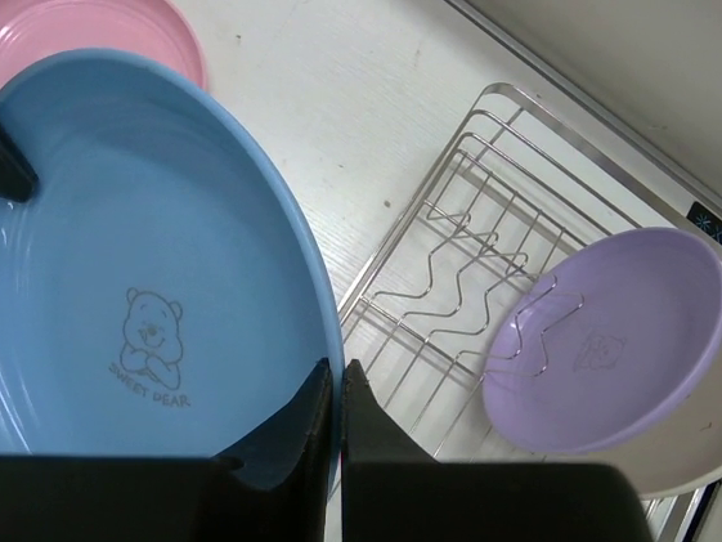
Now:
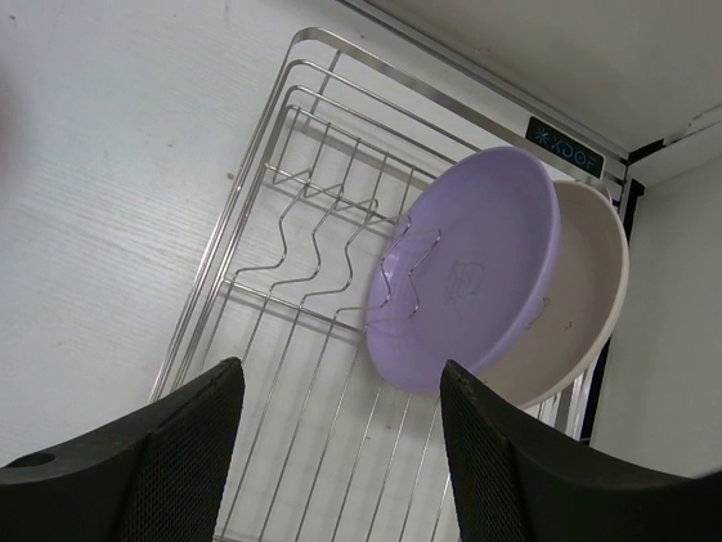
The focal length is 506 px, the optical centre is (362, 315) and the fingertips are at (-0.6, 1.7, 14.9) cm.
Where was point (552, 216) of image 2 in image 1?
[721, 309]
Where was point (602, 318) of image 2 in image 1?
out of view
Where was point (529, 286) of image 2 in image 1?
[679, 376]
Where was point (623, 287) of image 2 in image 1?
out of view
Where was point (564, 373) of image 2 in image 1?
[693, 477]
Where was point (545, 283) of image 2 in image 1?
[698, 376]
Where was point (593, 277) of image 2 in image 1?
out of view
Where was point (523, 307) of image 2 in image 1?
[668, 396]
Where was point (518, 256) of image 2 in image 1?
[668, 342]
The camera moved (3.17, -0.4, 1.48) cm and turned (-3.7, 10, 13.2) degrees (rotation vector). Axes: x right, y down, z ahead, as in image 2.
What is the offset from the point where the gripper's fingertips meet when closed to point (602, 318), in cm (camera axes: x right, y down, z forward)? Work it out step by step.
Same point in image 1: out of view, so can't triangulate
Estimated depth ≈ 32.1 cm
Right of the camera ≈ 15.4 cm
Down from the camera ≈ 0.2 cm
From the fingertips = (right, down, depth) - fingertips = (15.4, 0.2, 32.1) - (-0.6, 1.7, 14.9) = (16.0, -1.5, 17.2) cm
Between the fingers? no
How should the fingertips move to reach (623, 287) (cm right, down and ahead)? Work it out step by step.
Same point in image 1: out of view, so can't triangulate
Estimated depth ≈ 31.6 cm
Right of the camera ≈ 16.5 cm
Down from the camera ≈ -1.7 cm
From the fingertips = (right, down, depth) - fingertips = (16.5, -1.7, 31.6) - (-0.6, 1.7, 14.9) = (17.1, -3.4, 16.7) cm
Between the fingers? no
